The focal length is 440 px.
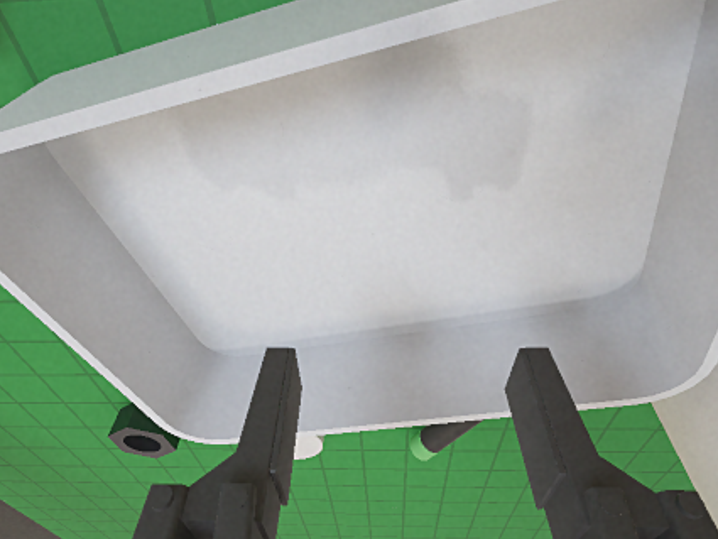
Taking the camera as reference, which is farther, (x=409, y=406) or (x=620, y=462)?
(x=620, y=462)

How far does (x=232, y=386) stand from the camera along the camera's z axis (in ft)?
0.78

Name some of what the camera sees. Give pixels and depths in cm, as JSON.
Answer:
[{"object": "bin", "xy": [402, 188], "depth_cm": 17.4}, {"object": "nut", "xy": [142, 426], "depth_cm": 28.1}]

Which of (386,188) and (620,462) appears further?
(620,462)

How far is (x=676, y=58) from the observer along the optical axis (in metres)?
0.14

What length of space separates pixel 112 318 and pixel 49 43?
10.3 centimetres

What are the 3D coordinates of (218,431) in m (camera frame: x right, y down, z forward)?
(-0.070, 0.081, 0.218)

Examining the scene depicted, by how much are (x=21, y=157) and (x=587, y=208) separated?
21.2 centimetres

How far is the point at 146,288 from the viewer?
207 millimetres

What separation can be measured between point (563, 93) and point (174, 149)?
0.455ft

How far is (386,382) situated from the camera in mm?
215

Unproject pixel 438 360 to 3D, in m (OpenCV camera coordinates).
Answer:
(0.039, 0.045, 0.216)

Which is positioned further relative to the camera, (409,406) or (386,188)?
(409,406)

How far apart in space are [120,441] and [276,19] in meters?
0.28

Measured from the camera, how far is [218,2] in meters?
0.13

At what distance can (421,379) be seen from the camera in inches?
8.32

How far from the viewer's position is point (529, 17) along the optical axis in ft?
0.44

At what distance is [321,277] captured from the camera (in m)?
0.21
